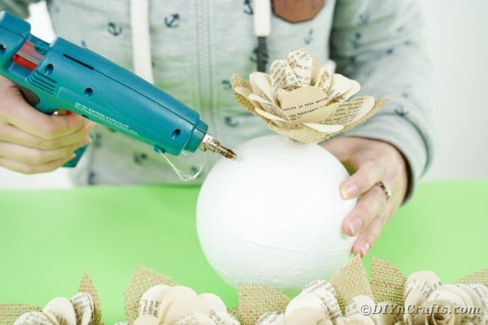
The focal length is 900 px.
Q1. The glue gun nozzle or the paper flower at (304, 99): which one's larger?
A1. The paper flower

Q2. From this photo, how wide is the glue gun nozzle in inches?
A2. 0.3 inches

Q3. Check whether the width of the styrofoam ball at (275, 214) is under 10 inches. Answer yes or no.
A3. Yes

